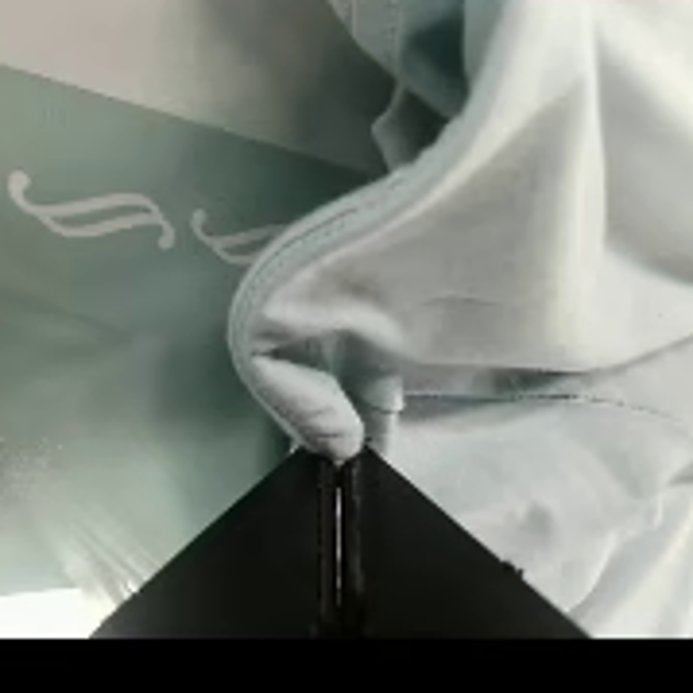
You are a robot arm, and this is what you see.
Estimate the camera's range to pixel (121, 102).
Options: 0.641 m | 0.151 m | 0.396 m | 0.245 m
0.151 m
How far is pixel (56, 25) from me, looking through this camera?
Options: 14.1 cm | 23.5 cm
14.1 cm
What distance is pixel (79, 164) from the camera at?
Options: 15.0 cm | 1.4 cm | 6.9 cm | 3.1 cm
15.0 cm
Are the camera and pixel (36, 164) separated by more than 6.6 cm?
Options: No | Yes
Yes
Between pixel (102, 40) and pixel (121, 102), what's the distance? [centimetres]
1.0 cm
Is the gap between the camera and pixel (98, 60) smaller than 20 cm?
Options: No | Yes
Yes
